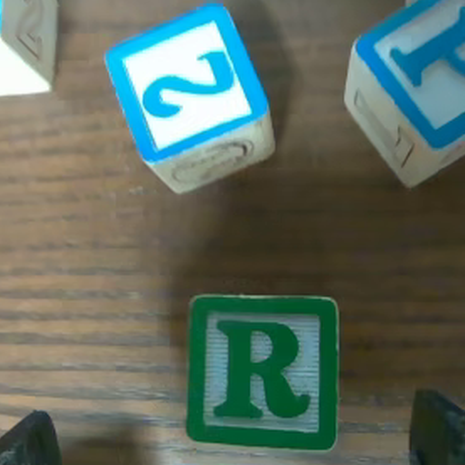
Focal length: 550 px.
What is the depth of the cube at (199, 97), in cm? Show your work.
Real span ≈ 3.0 cm
Edges: (130, 127), (255, 73)
Span in pixels = √((255 - 130)² + (127 - 73)²) = 136 px
Distance = focal length × real span / span in pixels = 550 × 3.0 / 136 = 12.1 cm
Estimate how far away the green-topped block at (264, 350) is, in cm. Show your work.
Real span ≈ 2.9 cm
Edges: (261, 446), (266, 298)
Span in pixels = √((266 - 261)² + (446 - 298)²) = 148 px
Distance = focal length × real span / span in pixels = 550 × 2.9 / 148 = 10.8 cm
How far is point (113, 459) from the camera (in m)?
0.14
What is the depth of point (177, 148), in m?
0.12
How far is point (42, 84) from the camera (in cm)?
15.5
